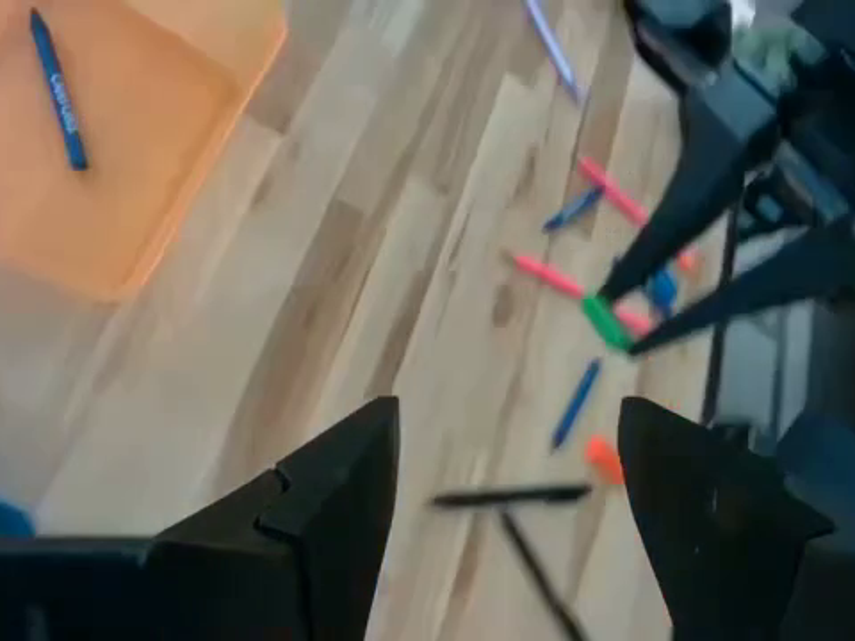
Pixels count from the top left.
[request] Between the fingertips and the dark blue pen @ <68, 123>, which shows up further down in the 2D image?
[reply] the fingertips
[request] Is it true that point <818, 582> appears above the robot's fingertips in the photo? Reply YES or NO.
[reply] NO
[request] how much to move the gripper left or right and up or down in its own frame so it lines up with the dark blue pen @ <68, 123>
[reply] left by 22.3 cm; up by 5.3 cm
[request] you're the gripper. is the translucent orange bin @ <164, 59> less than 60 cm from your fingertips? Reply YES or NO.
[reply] YES
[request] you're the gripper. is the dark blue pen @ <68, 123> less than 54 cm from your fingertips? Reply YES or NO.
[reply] YES
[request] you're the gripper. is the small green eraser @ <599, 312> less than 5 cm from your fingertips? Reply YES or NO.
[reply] NO
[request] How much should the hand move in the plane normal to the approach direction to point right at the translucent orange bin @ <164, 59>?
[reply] left by 19.3 cm; up by 8.9 cm
